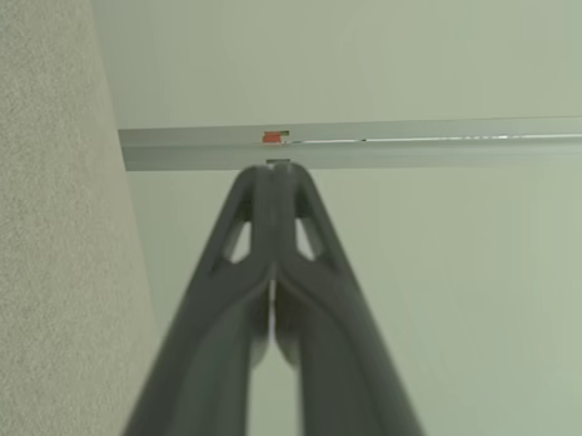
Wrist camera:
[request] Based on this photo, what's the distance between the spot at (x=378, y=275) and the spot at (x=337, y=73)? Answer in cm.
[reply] 34.2cm
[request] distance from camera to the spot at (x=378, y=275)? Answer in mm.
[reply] 971mm
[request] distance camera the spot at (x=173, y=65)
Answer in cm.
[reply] 77.8cm
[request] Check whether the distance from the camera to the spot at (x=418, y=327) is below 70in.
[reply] yes
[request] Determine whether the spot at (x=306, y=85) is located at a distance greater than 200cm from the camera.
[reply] no
